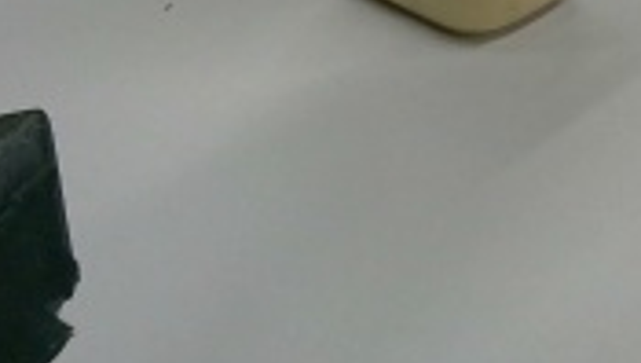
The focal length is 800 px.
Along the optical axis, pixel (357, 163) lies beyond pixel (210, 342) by 5.4 centimetres.
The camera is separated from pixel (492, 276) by 20.8 centimetres.
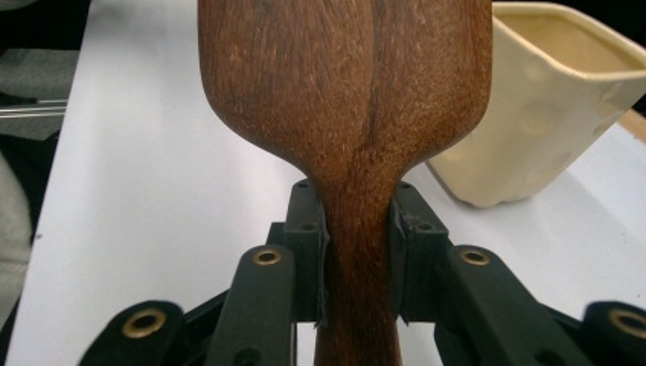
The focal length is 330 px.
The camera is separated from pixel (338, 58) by 8.2 centimetres.
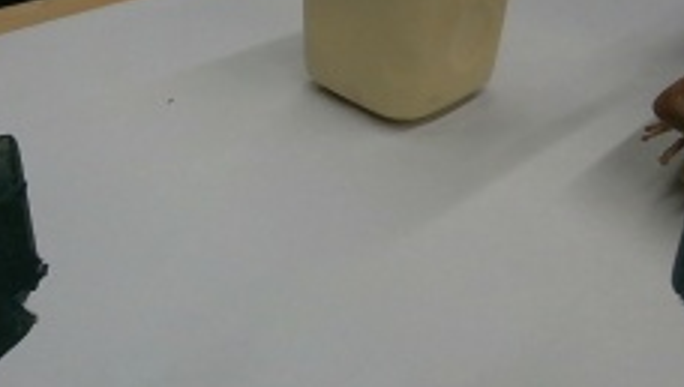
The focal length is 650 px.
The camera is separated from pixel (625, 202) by 28.1 centimetres.
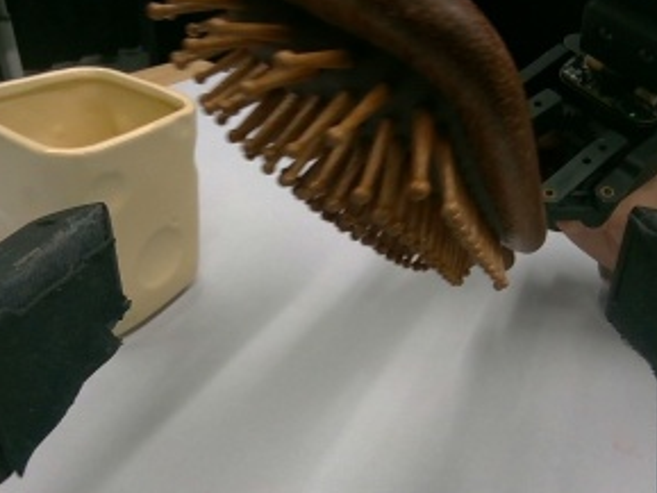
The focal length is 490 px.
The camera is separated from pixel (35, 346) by 6.5 centimetres.
